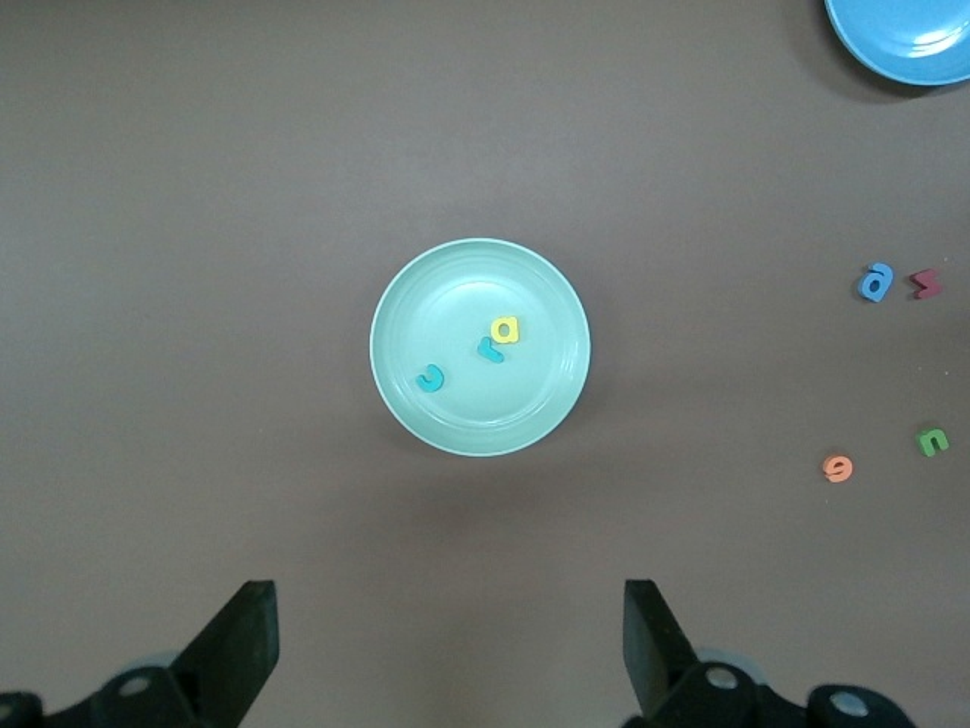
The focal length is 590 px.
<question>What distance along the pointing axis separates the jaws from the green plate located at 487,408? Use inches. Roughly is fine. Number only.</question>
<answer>15</answer>
